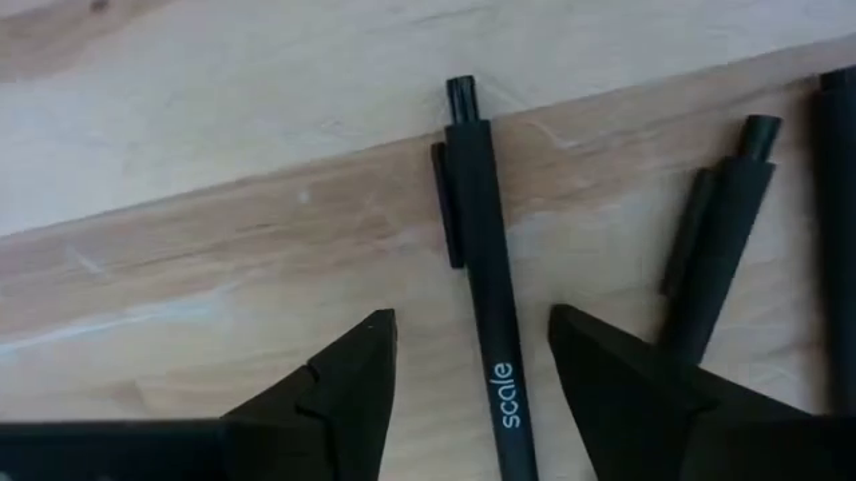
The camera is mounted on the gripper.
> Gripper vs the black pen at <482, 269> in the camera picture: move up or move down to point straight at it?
up
